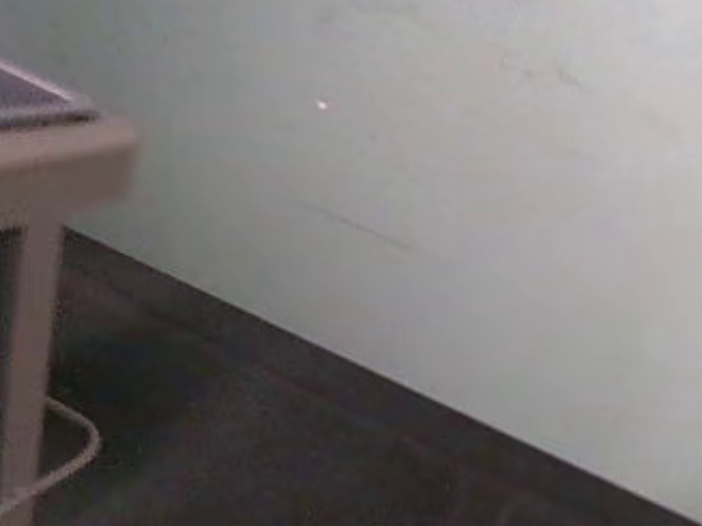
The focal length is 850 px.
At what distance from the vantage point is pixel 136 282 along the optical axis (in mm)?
460

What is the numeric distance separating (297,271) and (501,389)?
0.218m

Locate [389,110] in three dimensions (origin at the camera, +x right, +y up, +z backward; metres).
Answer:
(0.034, 0.126, -0.719)

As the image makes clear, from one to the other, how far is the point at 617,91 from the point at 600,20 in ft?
0.175

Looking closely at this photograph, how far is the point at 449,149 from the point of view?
70.6 cm

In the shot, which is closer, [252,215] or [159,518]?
[159,518]

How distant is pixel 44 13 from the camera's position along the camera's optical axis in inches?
32.81

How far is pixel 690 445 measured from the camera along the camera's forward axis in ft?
2.247

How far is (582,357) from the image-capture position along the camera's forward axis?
27.76 inches

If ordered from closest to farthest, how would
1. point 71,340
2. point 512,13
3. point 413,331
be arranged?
point 71,340
point 512,13
point 413,331

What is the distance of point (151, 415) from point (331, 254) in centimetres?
42.8

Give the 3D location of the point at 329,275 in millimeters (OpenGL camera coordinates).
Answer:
(-18, -13, -787)

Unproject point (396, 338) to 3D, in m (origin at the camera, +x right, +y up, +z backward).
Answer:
(0.042, -0.070, -0.776)

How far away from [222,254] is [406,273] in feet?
0.612

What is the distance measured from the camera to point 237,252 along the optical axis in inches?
32.29

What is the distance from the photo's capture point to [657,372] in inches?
26.78

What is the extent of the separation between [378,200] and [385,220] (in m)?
0.018

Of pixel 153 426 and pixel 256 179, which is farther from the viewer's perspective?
pixel 256 179

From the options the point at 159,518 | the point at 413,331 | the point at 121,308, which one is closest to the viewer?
the point at 159,518

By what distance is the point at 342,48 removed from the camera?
0.721 metres

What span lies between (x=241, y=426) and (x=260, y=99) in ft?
1.476

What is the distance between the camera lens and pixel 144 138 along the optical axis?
827 millimetres
